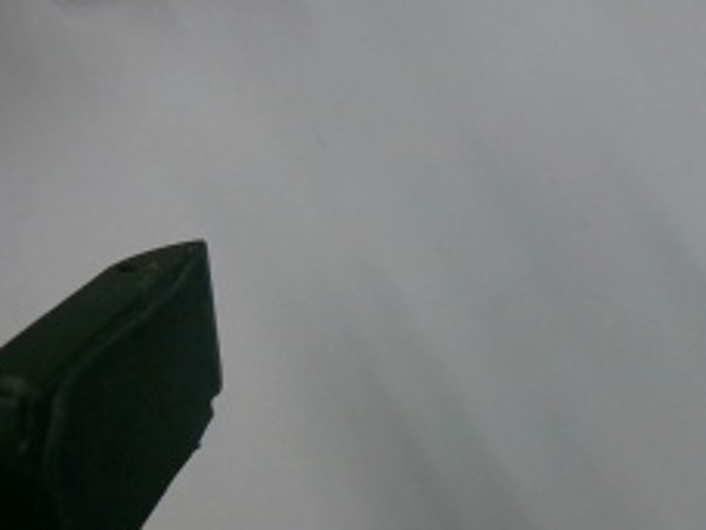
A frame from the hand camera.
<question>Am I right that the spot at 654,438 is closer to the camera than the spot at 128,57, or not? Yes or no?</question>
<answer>Yes.</answer>
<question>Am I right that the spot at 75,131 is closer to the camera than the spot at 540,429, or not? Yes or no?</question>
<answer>No.</answer>
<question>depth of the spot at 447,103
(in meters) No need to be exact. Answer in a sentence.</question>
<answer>The z-distance from the camera to the spot at 447,103 is 0.23 meters.</answer>
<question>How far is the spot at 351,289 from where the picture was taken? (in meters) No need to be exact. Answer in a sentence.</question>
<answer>Measured from the camera, the spot at 351,289 is 0.21 meters away.</answer>
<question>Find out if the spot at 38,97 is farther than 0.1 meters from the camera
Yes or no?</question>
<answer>Yes.</answer>
